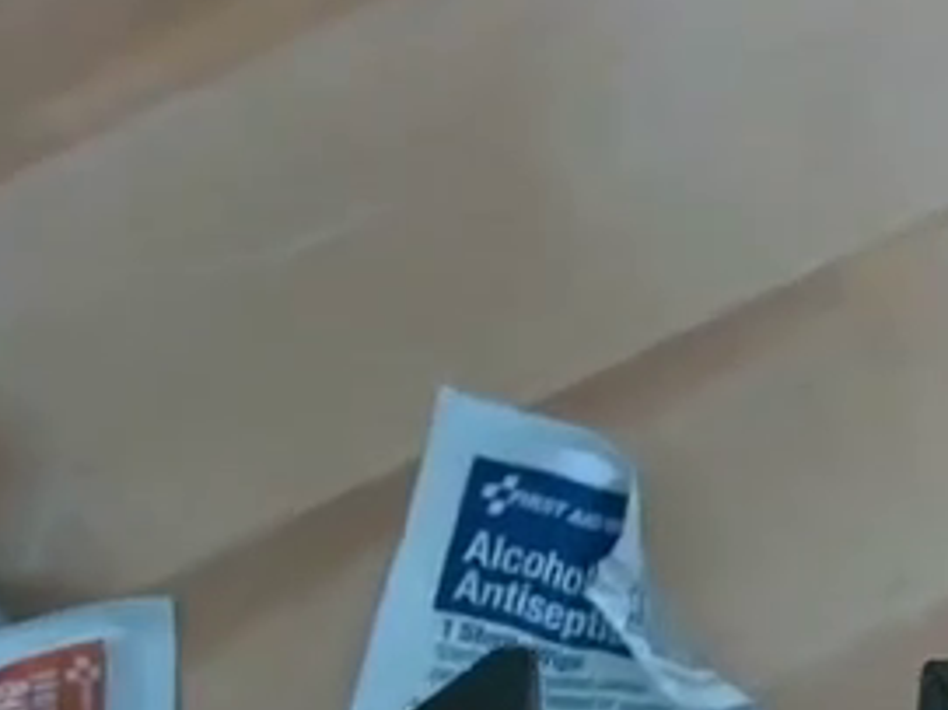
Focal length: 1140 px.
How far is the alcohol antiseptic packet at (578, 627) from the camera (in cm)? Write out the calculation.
Actual size: about 4.0 cm
Endpoints: (390, 573), (709, 665)
Size in the image = sqrt((709 - 390)^2 + (665 - 573)^2) = 332 px
Depth = focal length * actual size / size in the image = 1140 * 4.0 / 332 = 13.7 cm
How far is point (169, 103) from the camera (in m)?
0.109
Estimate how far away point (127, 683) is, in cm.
12.6
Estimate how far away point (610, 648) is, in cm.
13.4
